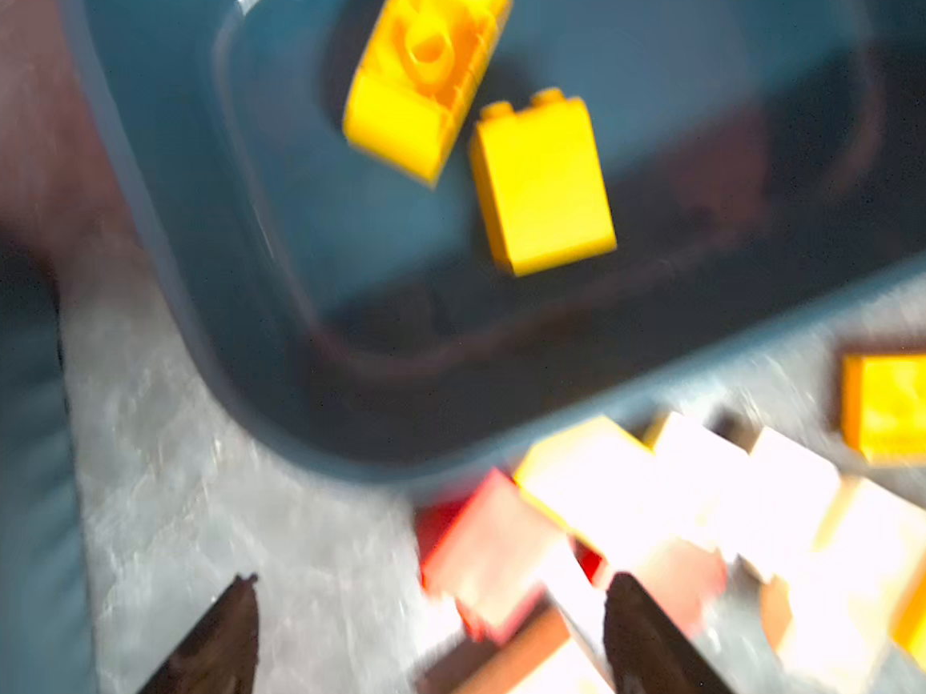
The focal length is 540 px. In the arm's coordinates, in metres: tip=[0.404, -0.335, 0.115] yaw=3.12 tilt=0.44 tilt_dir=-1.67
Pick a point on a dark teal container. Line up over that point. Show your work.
Dark teal container: at (709, 31)
Going straight down, the gripper lands at: (415, 441)
Offset right in the picture ≈ 0.103 m
Offset up in the picture ≈ 0.136 m
Picture right, in the arm's axes = (cos(yaw), sin(yaw)) = (cos(3.12), sin(3.12)) = (-1.000, 0.022)
Picture up, in the arm's axes = (-sin(yaw), cos(yaw)) = (-0.022, -1.000)
Move = offset right * picture right + offset up * picture up = 0.103 * (-1.000, 0.022) + 0.136 * (-0.022, -1.000) = (-0.106, -0.134) m
New position = tip + move = (0.404, -0.335) + (-0.106, -0.134) = (0.298, -0.469) m
Distance to move = sqrt((-0.106)^2 + (-0.134)^2) = 0.171 m
Already lined up (within 0.02 m)? 0.171 >= 0.02, so no
